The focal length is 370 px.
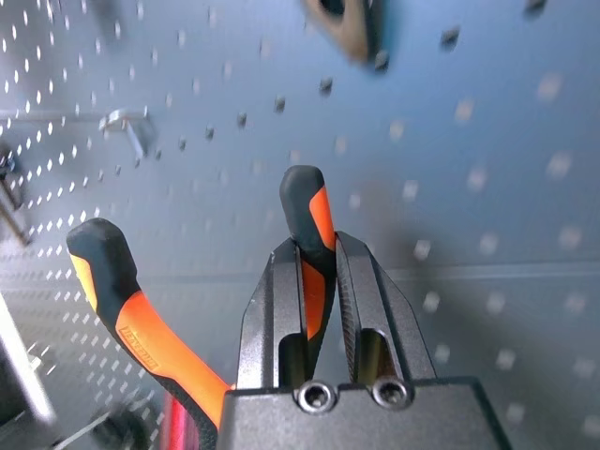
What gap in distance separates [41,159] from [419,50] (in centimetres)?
37.7

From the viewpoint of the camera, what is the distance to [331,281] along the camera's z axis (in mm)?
123

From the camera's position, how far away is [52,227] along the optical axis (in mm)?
383

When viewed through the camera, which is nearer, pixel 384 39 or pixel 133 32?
pixel 384 39

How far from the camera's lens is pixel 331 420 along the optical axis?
0.060 metres

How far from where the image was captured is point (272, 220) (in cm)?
21.7

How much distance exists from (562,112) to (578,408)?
0.112 metres

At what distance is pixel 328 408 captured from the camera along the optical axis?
0.062m

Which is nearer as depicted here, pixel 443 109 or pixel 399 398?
pixel 399 398

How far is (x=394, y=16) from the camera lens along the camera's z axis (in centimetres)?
15.9

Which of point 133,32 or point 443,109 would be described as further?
point 133,32

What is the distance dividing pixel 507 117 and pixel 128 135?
0.843 ft

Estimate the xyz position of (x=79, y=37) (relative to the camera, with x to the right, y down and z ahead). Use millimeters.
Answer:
(-177, -153, 302)

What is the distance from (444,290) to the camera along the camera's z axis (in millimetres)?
165

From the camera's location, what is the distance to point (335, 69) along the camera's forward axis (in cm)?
17.9

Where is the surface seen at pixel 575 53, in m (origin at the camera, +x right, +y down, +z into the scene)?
(0.094, -0.057, 0.124)

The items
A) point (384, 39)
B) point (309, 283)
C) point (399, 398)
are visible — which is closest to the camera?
point (399, 398)

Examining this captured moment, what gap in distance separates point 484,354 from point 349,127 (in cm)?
11.9

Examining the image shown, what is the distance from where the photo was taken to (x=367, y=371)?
9.0 centimetres

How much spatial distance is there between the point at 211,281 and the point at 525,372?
0.187 metres

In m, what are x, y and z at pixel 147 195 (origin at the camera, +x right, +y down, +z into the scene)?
(-0.114, -0.022, 0.285)

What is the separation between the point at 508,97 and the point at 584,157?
3.3 cm

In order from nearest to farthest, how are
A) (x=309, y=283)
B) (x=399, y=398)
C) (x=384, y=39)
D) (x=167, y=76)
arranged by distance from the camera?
(x=399, y=398), (x=309, y=283), (x=384, y=39), (x=167, y=76)
